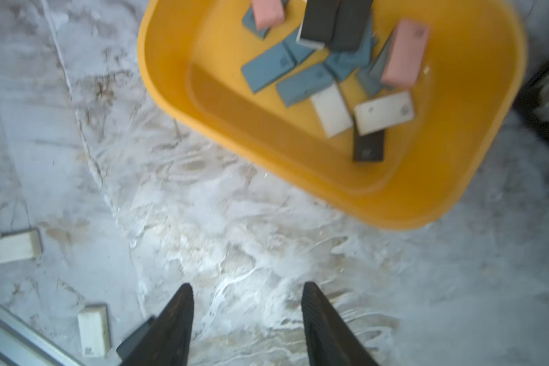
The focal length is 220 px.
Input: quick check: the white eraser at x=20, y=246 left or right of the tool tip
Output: left
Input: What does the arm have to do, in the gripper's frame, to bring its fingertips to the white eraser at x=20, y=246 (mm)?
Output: left: 234; down: 77; forward: 103
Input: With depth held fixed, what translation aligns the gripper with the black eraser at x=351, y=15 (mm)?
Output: right: 80; up: 112
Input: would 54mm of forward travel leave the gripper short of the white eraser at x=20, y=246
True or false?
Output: true
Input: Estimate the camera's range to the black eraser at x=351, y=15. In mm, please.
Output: 174
